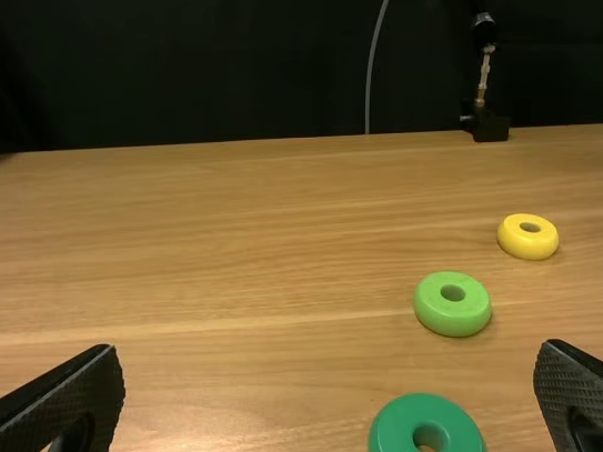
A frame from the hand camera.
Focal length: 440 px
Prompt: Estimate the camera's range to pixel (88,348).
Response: 300 millimeters

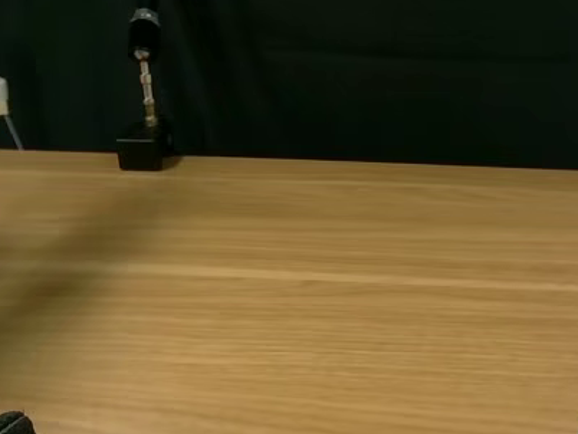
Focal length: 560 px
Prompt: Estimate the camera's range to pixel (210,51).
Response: 681 millimeters

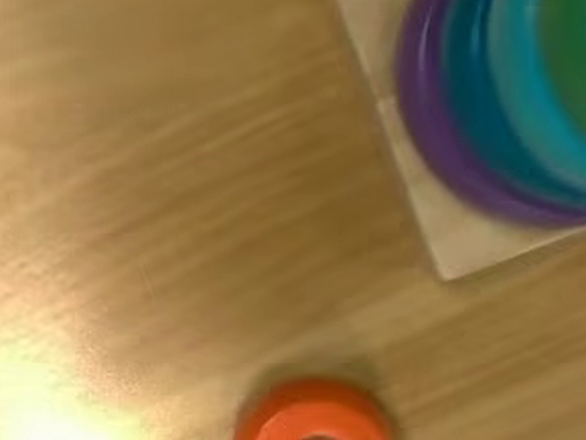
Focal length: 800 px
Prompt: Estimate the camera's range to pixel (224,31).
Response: 222 millimeters

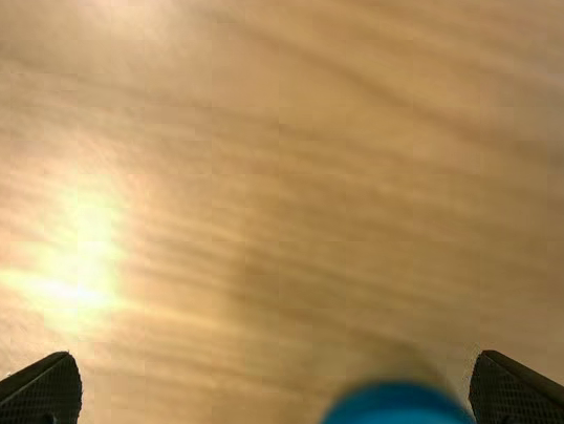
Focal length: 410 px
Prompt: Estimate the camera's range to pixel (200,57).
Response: 149 millimeters

